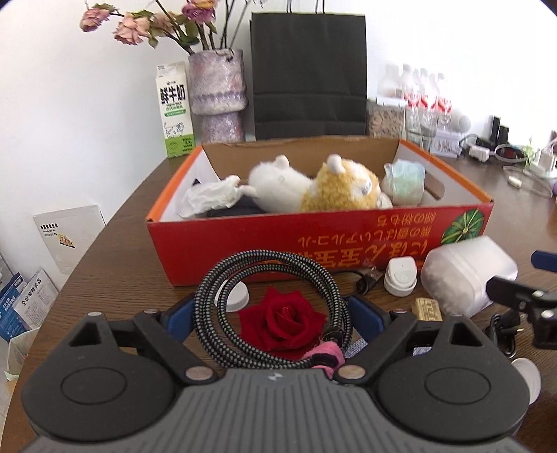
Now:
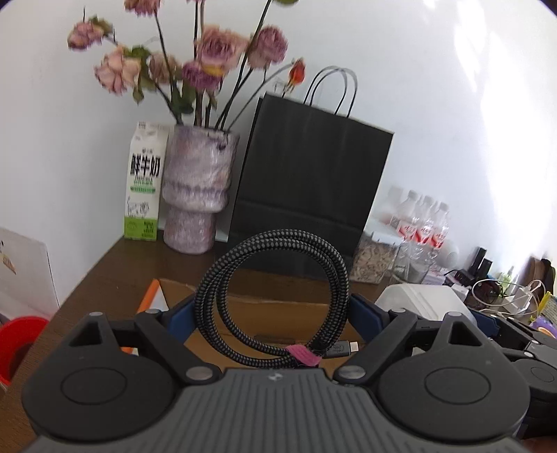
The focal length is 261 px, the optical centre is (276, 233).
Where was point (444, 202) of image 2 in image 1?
[440, 72]
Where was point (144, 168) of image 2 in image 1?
[172, 96]
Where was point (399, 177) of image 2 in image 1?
[391, 56]
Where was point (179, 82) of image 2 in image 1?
[181, 25]
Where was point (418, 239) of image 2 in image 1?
[426, 106]
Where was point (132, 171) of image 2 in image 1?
[162, 101]
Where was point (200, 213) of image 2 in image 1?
[227, 113]
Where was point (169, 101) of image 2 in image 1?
[178, 39]
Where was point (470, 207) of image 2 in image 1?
[470, 77]
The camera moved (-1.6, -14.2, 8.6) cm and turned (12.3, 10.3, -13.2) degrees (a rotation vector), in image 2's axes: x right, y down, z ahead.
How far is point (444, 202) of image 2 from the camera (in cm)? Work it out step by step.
In image 1: (440, 72)
Lens distortion: too large to triangulate
Estimated depth ~ 62.6 cm
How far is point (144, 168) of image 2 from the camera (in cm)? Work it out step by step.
In image 1: (172, 96)
Lens distortion: too large to triangulate
Estimated depth ~ 44.1 cm
